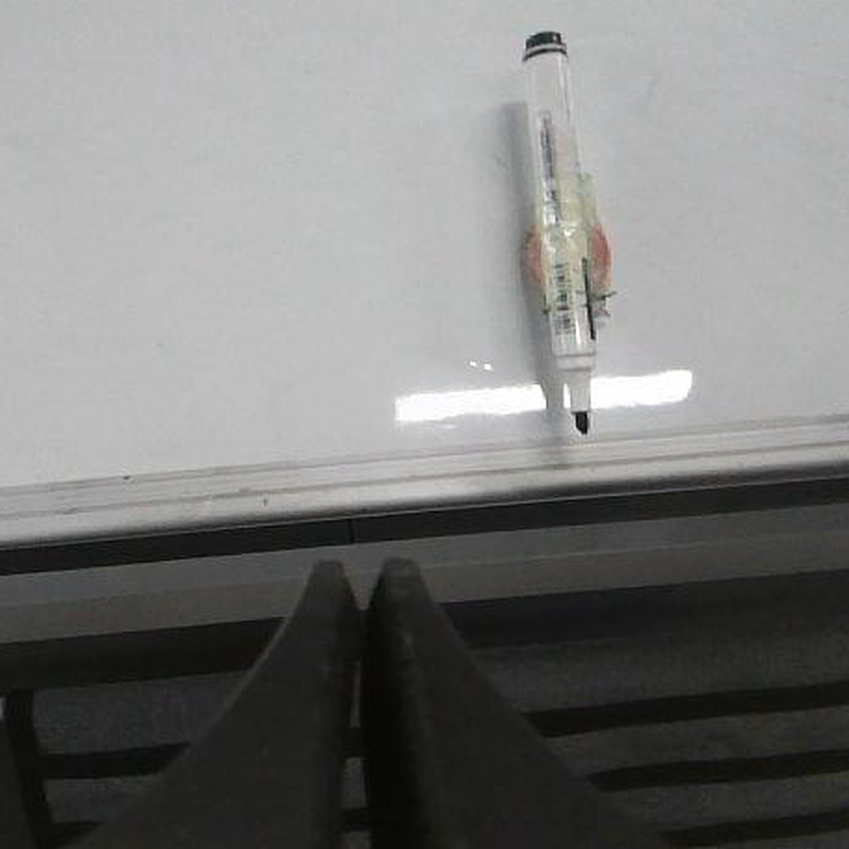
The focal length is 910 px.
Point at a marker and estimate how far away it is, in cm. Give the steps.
Position in the image: (560, 212)
Endpoints: (544, 32), (581, 431)
Span in pixels = √((581 − 544)² + (431 − 32)²) = 401 px
Physical span ≈ 13.7 cm
Distance = focal length × physical span ÷ span in pixels = 910 × 13.7 ÷ 401 = 31.1 cm
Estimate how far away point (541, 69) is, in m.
0.315
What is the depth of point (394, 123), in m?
0.336
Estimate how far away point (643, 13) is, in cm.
34.4
